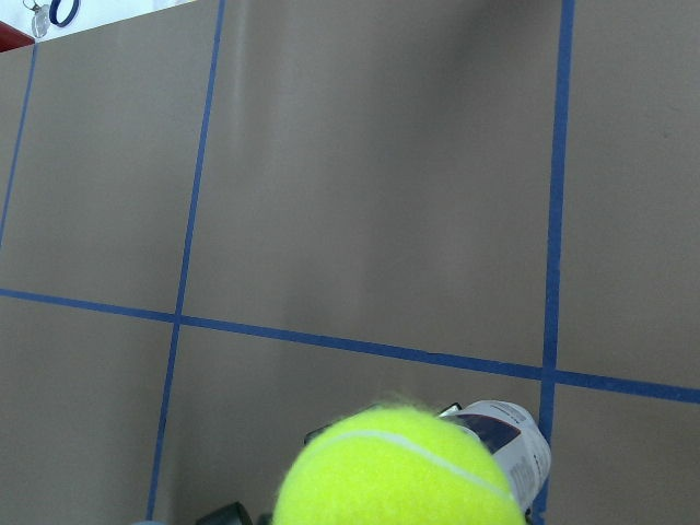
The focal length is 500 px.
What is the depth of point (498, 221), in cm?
42.5
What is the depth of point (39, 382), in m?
0.687
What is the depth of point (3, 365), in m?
0.732
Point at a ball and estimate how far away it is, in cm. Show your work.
Location: (392, 465)
Endpoints: (292, 465), (497, 465)
Span in pixels = 497 − 292 = 205 px
True span ≈ 5.2 cm
Depth = focal length × true span / span in pixels = 500 × 5.2 / 205 = 12.7 cm
